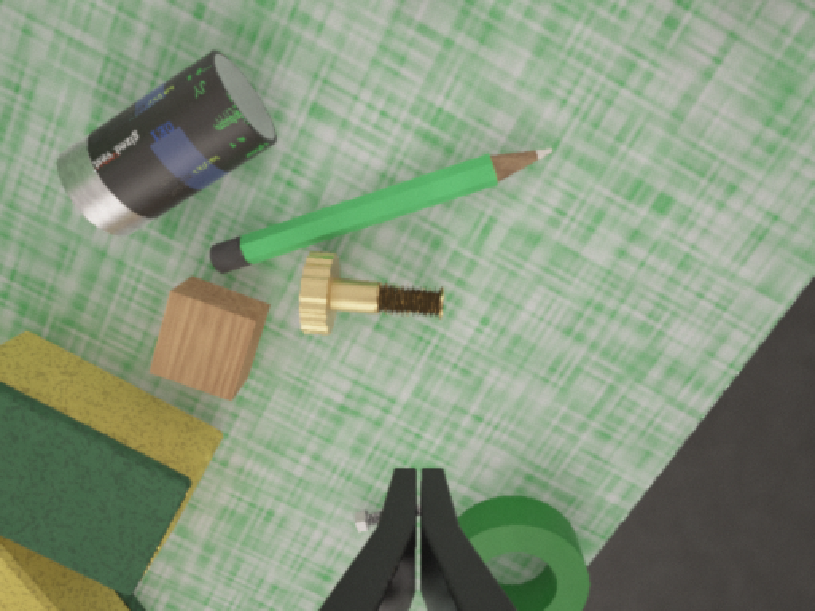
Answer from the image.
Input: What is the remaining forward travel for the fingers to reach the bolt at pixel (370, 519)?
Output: 4.7 inches
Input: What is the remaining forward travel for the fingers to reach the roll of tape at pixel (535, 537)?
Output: 4.0 inches
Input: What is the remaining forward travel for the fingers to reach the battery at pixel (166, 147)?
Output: 3.5 inches
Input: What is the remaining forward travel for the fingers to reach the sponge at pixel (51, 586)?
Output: 3.9 inches
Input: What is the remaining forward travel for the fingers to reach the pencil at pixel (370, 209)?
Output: 4.4 inches
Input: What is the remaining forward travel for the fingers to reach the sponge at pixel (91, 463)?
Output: 3.4 inches
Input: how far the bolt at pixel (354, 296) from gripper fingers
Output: 4.1 inches
